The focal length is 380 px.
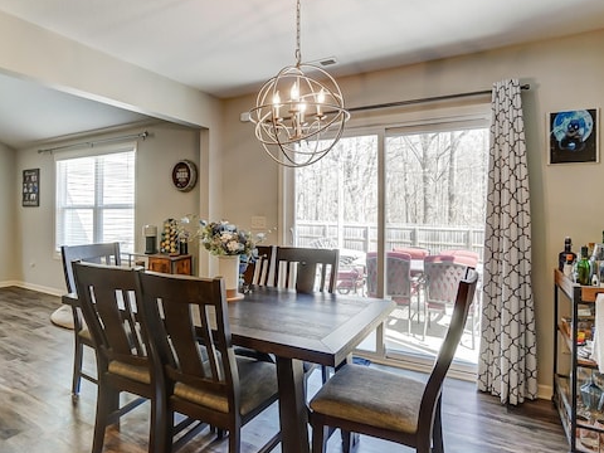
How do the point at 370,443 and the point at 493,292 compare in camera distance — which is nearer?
the point at 370,443

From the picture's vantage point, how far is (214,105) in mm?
4036

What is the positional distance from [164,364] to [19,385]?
188 cm

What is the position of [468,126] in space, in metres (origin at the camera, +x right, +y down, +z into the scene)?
(1.30, -0.78, 3.08)

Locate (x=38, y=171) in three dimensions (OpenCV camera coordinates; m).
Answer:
(-4.29, -0.89, 5.97)

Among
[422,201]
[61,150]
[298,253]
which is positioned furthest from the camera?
[61,150]

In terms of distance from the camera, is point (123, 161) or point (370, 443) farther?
point (123, 161)

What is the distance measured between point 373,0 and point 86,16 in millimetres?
1823

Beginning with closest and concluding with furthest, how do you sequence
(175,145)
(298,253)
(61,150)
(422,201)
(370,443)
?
(370,443), (298,253), (422,201), (175,145), (61,150)

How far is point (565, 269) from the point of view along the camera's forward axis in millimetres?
2454

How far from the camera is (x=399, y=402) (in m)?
1.59

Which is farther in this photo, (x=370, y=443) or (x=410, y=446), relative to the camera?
(x=370, y=443)

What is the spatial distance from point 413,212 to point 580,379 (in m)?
1.55

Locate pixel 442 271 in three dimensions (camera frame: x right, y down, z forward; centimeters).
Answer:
(114, 37, 321)

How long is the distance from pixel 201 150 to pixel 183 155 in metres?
0.47

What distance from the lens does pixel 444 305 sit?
10.5 ft

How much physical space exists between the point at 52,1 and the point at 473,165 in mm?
3097

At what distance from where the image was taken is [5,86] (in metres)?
4.30

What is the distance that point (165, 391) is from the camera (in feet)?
5.63

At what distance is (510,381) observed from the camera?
2675 mm

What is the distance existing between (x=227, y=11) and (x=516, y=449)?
10.1ft

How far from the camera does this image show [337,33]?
2.69 metres

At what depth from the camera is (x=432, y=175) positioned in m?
3.22
